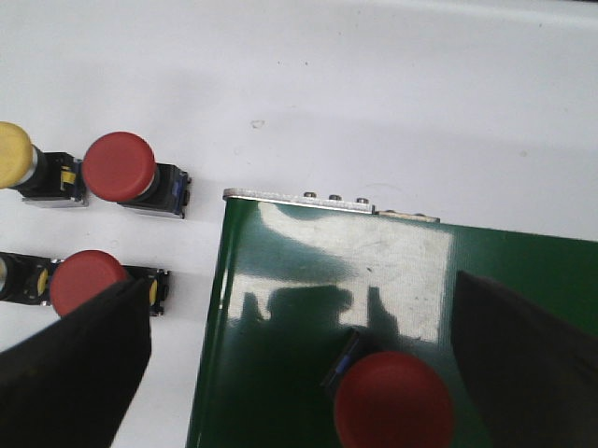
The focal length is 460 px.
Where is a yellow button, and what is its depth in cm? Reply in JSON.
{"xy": [15, 142], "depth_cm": 24.5}
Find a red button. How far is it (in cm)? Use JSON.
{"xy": [119, 162], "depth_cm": 24.0}
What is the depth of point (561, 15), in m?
0.328
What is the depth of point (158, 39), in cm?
33.9
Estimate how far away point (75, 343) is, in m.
0.076
